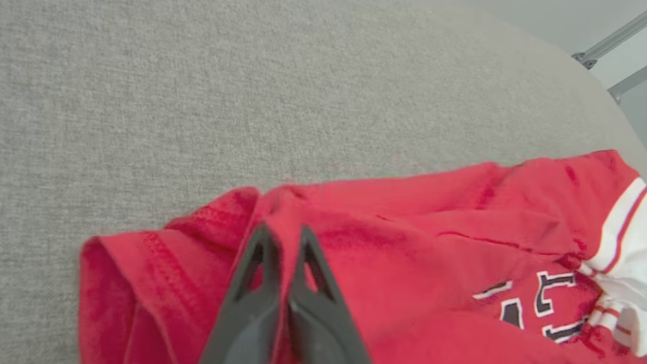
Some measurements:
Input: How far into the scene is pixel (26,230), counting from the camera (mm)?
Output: Looks like 125 millimeters.
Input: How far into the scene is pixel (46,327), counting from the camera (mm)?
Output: Looks like 117 millimeters.
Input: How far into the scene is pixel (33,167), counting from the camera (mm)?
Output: Looks like 134 millimeters.
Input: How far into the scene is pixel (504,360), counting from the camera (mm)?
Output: Looks like 197 millimeters.
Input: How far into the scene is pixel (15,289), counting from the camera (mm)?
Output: Looks like 116 millimeters.
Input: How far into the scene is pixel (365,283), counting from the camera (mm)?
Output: Looks like 153 millimeters.
